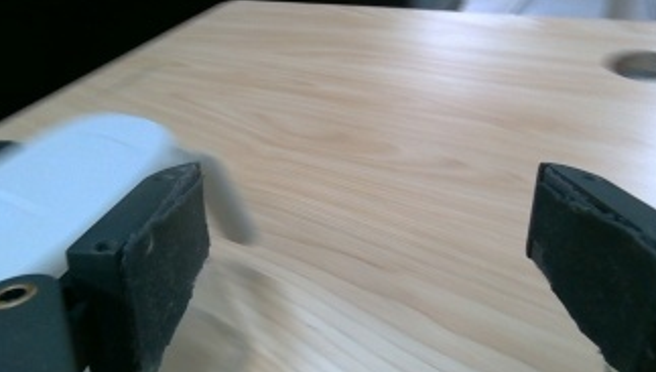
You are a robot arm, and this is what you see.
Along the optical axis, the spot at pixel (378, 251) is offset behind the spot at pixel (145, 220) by 0.17 m.
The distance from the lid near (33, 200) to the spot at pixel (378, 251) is 0.16 m.
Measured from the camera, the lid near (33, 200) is 0.17 m away.
